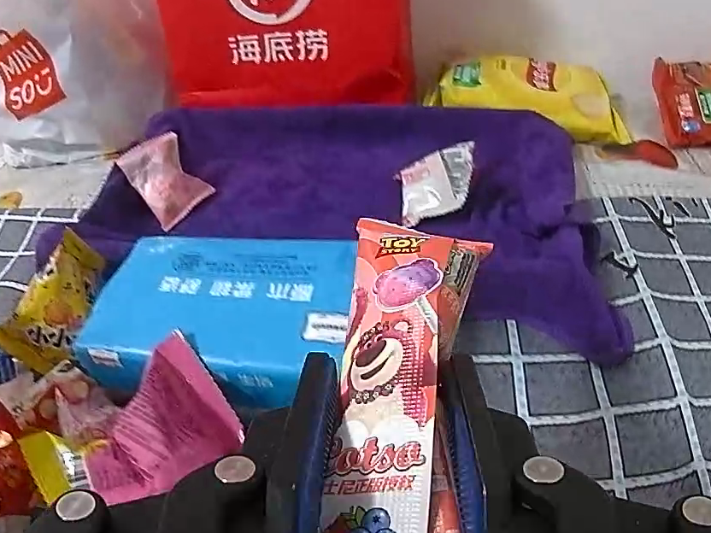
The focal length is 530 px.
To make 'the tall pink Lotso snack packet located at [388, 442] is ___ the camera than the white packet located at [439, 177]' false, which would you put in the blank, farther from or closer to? Farther from
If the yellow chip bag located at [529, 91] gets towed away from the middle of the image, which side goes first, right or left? Right
